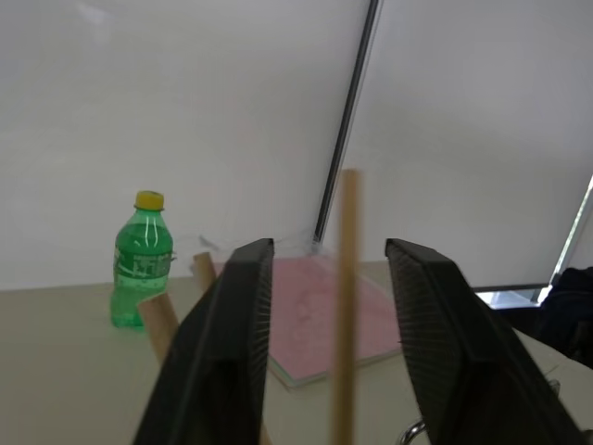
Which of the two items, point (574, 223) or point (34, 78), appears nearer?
point (34, 78)

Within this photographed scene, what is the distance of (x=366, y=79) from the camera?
854mm

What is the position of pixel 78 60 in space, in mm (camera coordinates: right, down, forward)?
(-324, -243, 536)

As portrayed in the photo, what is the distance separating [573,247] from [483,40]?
3.539 feet

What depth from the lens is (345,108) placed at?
854mm

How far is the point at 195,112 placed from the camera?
0.667 meters

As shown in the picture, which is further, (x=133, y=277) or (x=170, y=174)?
(x=170, y=174)

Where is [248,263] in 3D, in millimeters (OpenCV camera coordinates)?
(-10, 8, 78)

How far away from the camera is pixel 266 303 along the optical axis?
79 millimetres

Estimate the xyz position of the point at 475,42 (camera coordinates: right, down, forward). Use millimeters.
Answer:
(465, -472, 936)

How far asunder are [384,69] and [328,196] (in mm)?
327

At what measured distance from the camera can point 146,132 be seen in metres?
0.626

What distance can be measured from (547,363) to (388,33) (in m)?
0.738

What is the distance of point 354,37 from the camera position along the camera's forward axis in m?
0.813

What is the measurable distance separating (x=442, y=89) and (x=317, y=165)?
399 mm

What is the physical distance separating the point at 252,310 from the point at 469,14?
1.085 m

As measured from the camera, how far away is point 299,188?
0.875 meters

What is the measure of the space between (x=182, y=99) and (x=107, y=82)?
12.2 centimetres

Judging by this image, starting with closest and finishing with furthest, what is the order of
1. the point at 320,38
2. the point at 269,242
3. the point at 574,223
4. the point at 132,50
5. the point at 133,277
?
the point at 269,242
the point at 133,277
the point at 132,50
the point at 320,38
the point at 574,223

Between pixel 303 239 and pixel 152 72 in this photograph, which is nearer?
pixel 152 72

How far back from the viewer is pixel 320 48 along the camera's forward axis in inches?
30.78

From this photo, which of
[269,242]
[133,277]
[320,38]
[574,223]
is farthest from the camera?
[574,223]

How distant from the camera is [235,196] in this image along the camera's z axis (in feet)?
2.568
